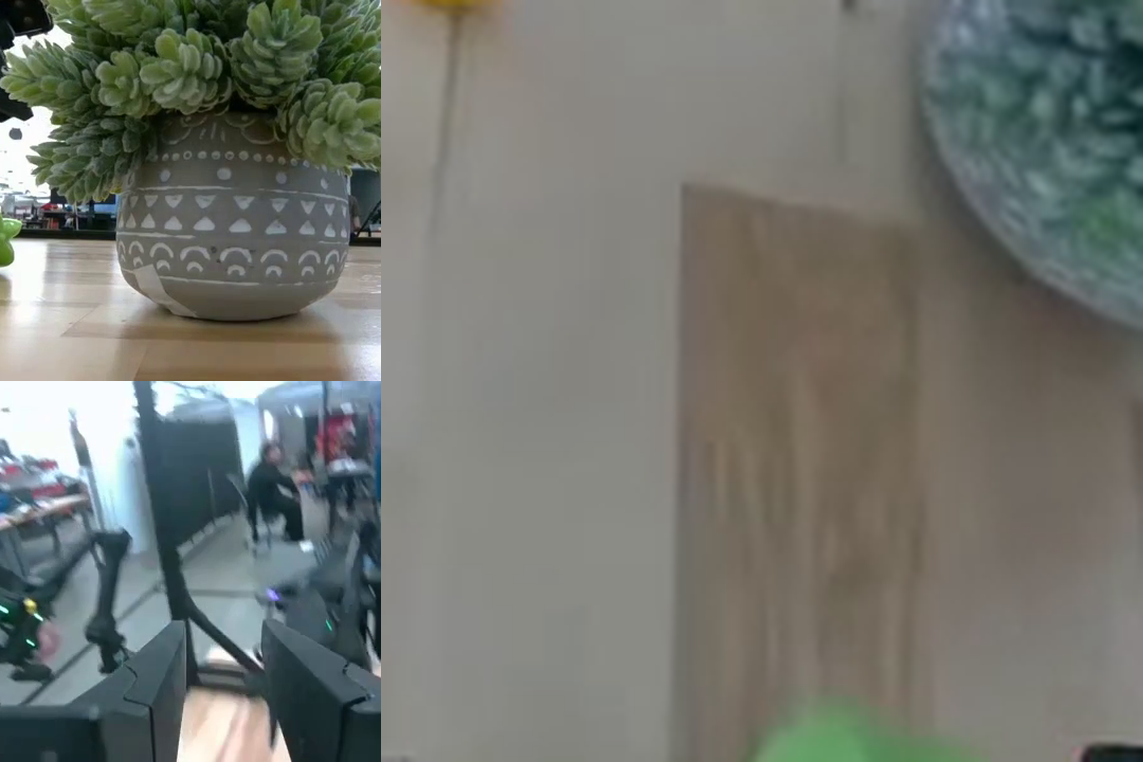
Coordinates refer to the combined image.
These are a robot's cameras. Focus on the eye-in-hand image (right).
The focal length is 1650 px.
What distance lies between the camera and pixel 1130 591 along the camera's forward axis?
0.989 feet

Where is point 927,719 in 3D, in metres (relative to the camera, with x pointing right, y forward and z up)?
(0.027, 0.274, -0.056)

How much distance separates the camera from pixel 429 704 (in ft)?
0.79

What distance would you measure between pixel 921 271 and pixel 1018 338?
2.2 centimetres

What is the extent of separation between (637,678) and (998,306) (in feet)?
0.35

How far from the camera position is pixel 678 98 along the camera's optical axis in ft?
1.00

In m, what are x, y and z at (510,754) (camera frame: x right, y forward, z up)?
(-0.038, 0.241, -0.056)

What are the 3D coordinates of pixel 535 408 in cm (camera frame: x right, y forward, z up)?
(-3.7, 26.7, -0.5)

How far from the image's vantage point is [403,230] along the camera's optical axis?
0.888 ft

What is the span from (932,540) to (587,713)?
0.07 metres

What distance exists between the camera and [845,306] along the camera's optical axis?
0.30m

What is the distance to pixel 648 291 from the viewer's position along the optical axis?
0.28 m

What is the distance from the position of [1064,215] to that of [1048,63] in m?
0.02

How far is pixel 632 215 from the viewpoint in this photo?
29.1cm

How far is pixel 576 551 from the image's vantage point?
0.852 ft

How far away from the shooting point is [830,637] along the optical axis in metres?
0.27
